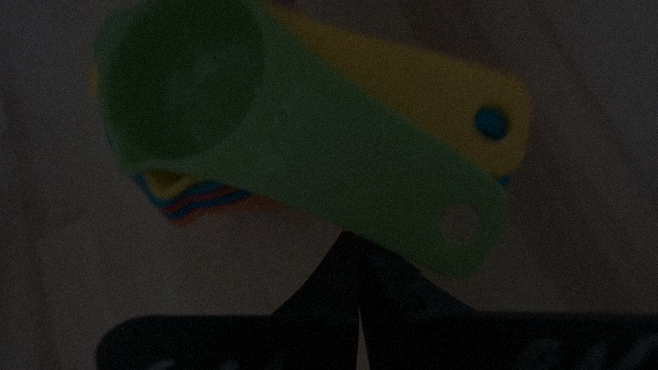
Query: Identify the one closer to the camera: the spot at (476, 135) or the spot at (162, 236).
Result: The spot at (476, 135)
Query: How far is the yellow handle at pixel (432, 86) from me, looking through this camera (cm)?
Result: 9.4 cm
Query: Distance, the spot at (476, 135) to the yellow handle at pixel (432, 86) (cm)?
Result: 1.9 cm
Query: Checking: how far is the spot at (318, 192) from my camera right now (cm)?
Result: 8.9 cm
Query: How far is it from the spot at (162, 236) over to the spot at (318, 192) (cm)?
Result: 12.7 cm
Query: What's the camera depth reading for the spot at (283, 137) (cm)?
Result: 9.0 cm
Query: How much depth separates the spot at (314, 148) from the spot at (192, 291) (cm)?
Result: 8.2 cm
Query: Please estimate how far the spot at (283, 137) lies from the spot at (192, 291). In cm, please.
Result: 12.0 cm
